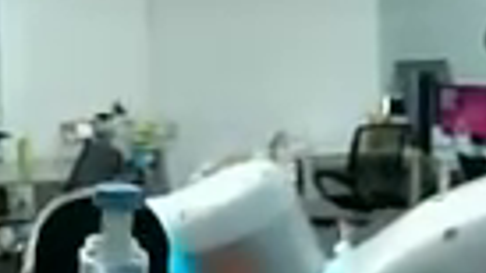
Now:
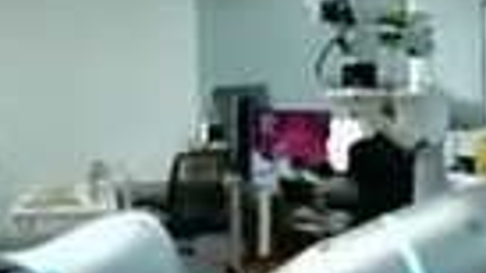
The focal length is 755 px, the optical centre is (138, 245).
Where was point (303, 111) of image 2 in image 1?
[483, 87]
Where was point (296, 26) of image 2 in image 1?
[471, 0]
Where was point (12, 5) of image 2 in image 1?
out of view
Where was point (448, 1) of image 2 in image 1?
out of view
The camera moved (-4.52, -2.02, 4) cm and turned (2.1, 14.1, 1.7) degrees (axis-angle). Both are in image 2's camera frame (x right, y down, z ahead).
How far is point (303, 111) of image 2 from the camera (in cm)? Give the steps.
In image 1: (483, 87)
Lens distortion: too large to triangulate
Depth ≈ 518.2 cm
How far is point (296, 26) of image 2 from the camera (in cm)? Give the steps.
In image 1: (471, 0)
Lens distortion: too large to triangulate
Depth ≈ 522.5 cm
